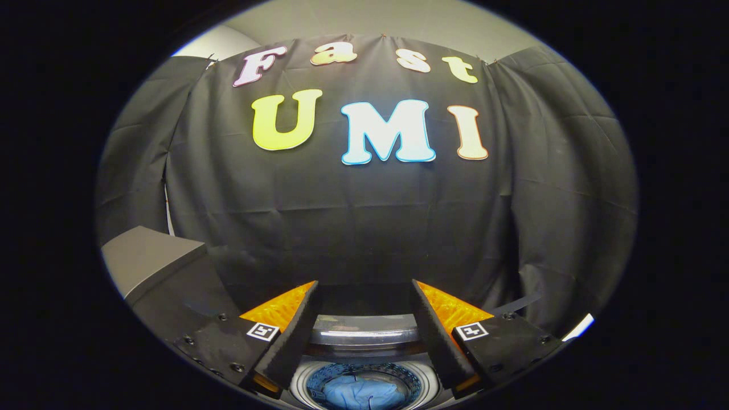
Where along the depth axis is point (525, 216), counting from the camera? roughly 56.9 cm
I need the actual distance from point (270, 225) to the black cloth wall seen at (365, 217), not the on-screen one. roughly 38.8 cm
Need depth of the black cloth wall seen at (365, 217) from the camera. roughly 70.5 cm
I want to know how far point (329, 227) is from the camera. roughly 70.9 cm
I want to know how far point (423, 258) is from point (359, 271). roughly 27.9 cm
